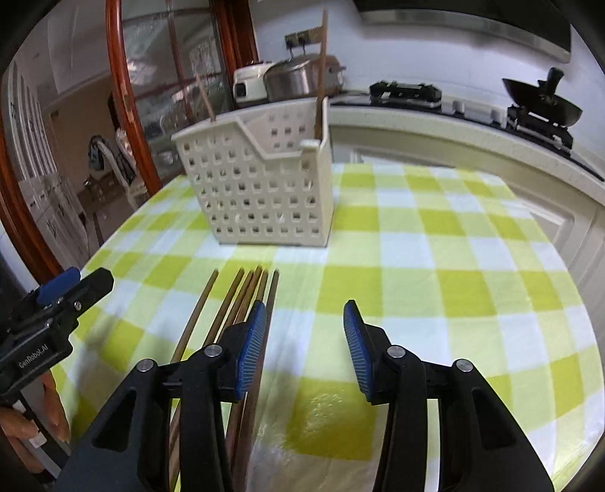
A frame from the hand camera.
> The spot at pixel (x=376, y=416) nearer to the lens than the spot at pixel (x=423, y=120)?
yes
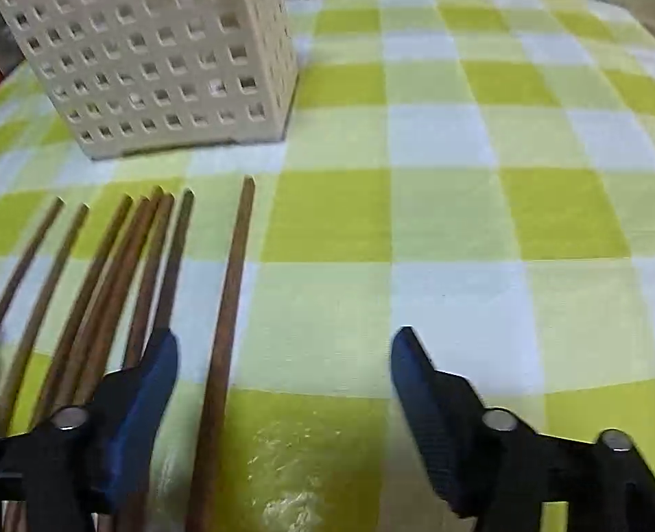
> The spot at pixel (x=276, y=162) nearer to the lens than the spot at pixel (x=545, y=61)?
yes
